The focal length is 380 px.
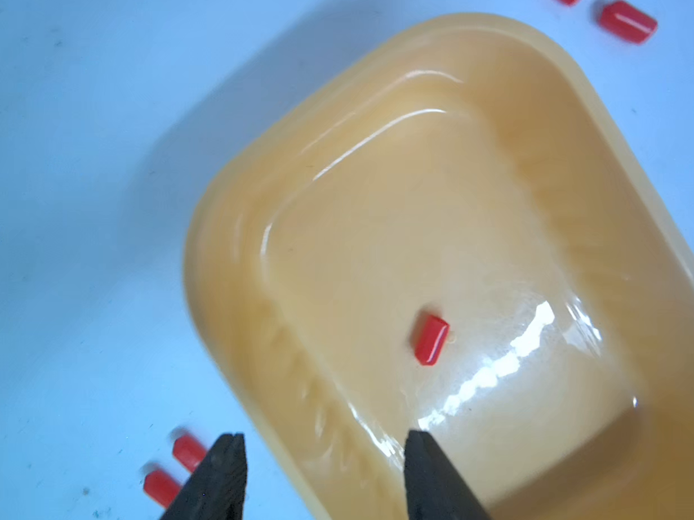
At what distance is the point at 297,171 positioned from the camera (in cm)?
19.2

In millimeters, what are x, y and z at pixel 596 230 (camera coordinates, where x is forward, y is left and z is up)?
(187, -118, 14)

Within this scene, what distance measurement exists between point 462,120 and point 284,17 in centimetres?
10.3

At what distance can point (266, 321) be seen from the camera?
204 millimetres

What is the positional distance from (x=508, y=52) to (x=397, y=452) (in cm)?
19.2

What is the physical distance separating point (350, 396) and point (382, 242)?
82 mm

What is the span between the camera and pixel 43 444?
22.6 centimetres

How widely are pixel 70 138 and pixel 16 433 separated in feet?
0.560

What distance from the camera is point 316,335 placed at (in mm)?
209

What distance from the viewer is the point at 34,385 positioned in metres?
0.220

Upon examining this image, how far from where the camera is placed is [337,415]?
8.37 inches

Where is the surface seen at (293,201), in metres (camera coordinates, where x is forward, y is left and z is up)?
(0.198, 0.029, 0.029)

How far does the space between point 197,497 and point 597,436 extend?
21.8cm

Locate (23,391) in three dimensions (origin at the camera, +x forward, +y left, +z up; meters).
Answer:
(0.221, 0.194, -0.073)

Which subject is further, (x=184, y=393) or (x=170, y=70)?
(x=184, y=393)

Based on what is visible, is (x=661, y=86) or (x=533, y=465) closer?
(x=661, y=86)

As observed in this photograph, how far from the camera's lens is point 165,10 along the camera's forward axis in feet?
0.615

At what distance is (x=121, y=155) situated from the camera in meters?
0.199

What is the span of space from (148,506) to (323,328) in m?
0.150

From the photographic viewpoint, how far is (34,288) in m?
0.211
